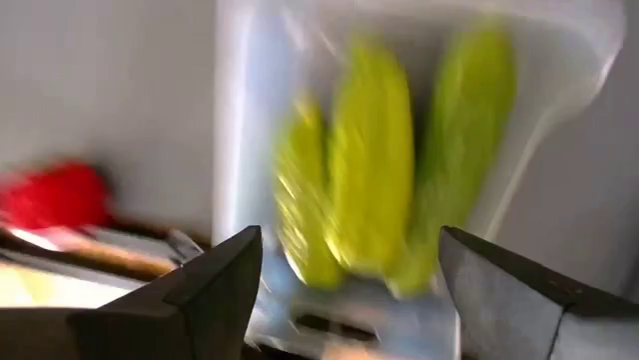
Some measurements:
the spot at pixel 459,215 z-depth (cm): 18.1
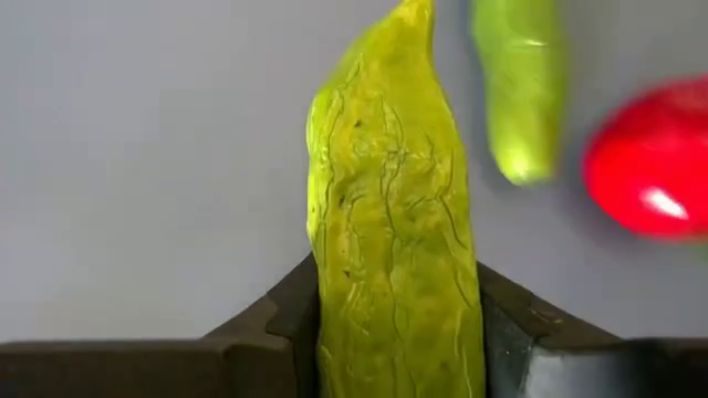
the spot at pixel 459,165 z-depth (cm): 7.7
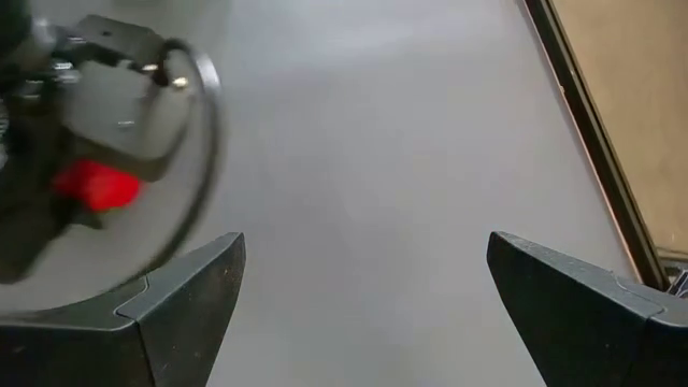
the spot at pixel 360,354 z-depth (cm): 35.3
